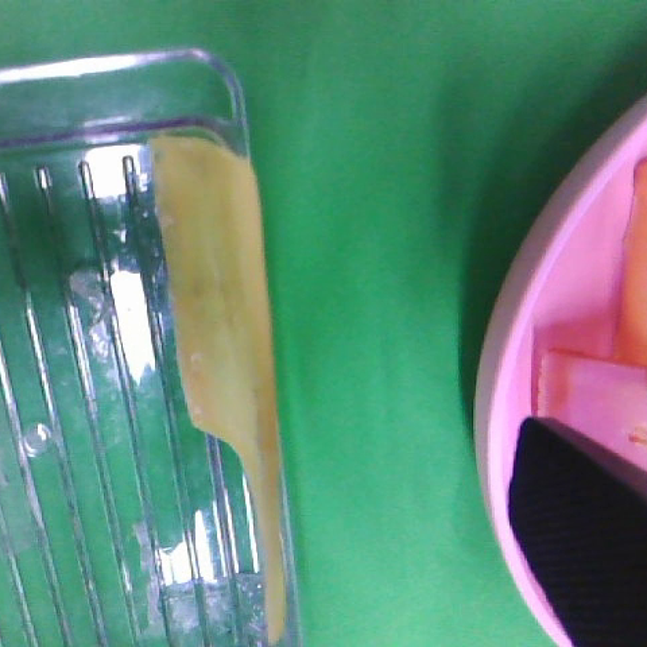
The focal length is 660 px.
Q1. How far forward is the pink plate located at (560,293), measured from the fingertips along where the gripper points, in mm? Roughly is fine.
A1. 69 millimeters forward.

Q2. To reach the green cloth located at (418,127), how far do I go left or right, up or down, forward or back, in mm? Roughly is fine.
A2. 47 millimeters to the right, 51 millimeters up and 79 millimeters forward in the gripper frame.

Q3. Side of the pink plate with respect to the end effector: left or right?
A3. Right, I think.

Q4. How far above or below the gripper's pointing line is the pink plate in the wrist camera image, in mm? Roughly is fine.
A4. Approximately 7 millimeters up.

